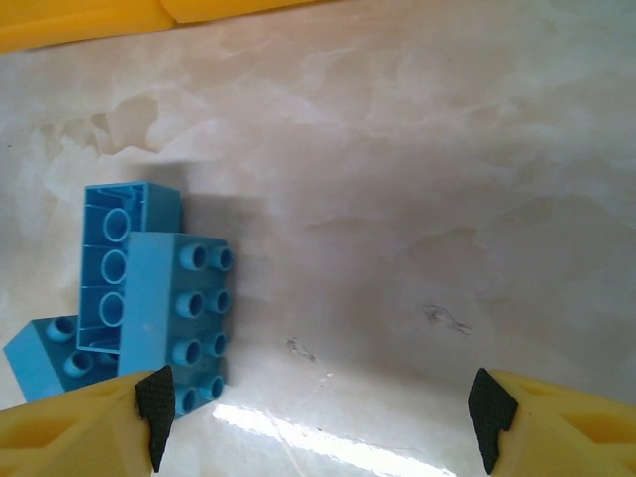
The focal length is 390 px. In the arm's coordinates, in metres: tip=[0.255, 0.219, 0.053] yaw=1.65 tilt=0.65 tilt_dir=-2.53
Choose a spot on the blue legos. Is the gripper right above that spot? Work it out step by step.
Blue legos: at (150, 297)
Going straight down, the gripper lands at: (367, 357)
Gap right in the picture ≈ -0.065 m
Gap up in the picture ≈ 0.021 m
Picture right, in the arm's axes = (cos(yaw), sin(yaw)) = (cos(1.65), sin(1.65)) = (-0.079, 0.997)
Picture up, in the arm's axes = (-sin(yaw), cos(yaw)) = (-0.997, -0.079)
Move = gap right × picture right + gap up × picture up = -0.065 × (-0.079, 0.997) + 0.021 × (-0.997, -0.079) = (-0.016, -0.066) m
Goal = tip + move = (0.255, 0.219) + (-0.016, -0.066) = (0.239, 0.153) m
Distance to move = √((-0.016)² + (-0.066)²) = 0.068 m
Lined up (within 0.02 m)? 0.068 ≥ 0.02, so no
